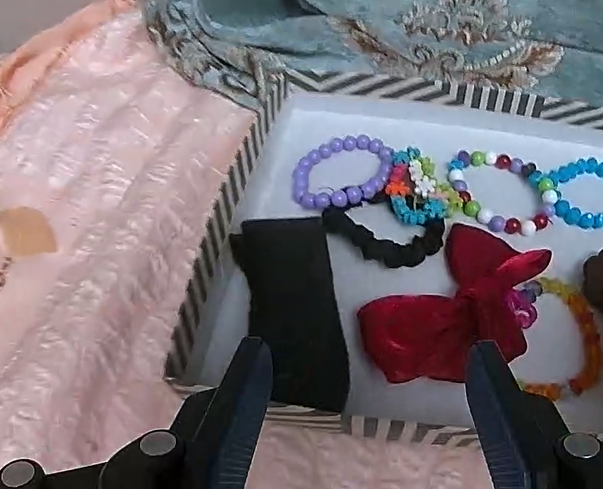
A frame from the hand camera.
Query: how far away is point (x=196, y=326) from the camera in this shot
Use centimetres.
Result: About 23.0 cm
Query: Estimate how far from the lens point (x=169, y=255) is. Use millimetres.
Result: About 278 mm
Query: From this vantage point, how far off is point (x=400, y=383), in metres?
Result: About 0.224 m
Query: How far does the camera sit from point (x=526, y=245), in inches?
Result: About 10.4 in
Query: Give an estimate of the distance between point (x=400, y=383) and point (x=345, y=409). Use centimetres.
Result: About 2.9 cm
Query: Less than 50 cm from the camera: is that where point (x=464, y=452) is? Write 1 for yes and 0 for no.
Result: 1
